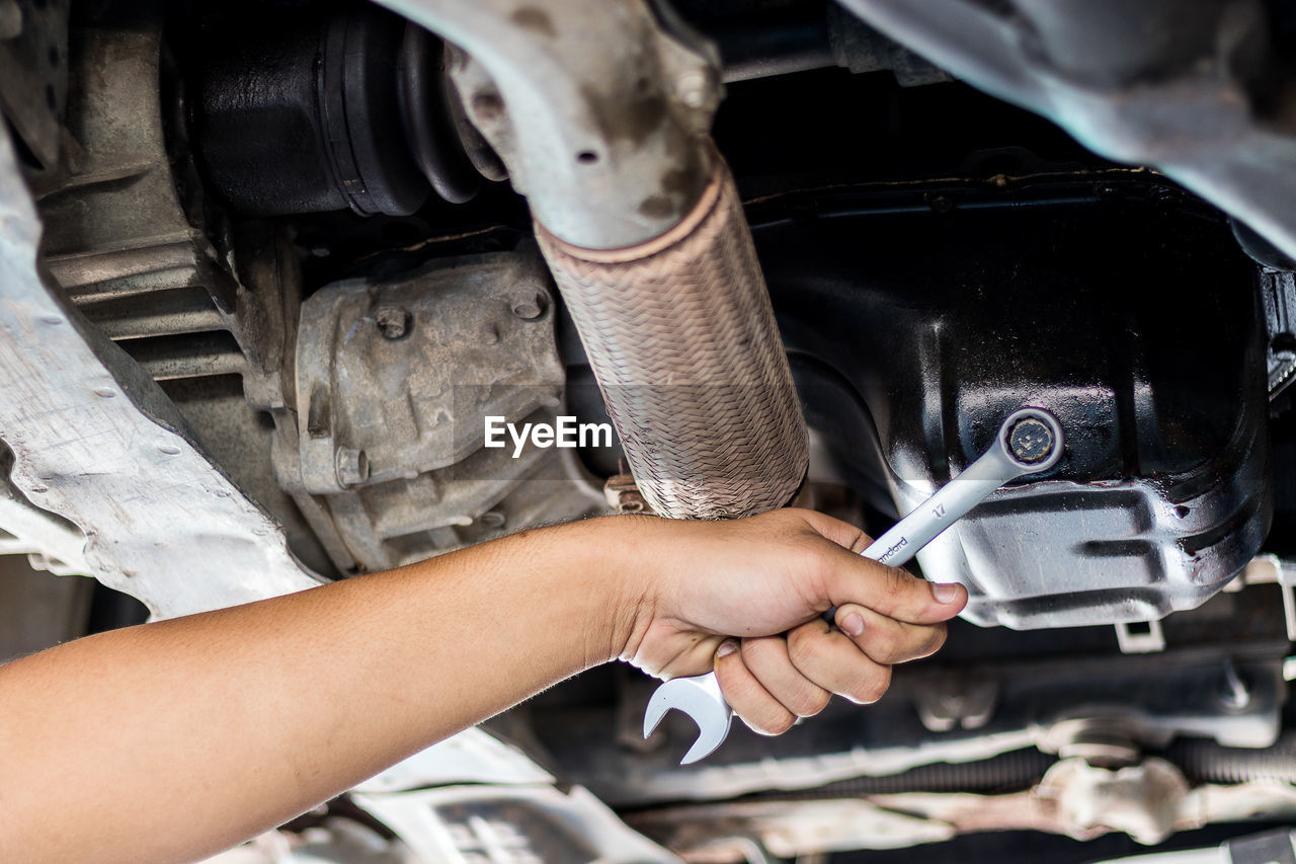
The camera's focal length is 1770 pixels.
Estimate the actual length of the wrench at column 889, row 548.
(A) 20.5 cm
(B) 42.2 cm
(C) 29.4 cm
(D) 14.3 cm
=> (A) 20.5 cm
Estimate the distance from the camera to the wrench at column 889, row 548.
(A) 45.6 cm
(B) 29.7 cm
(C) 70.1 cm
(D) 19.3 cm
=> (C) 70.1 cm
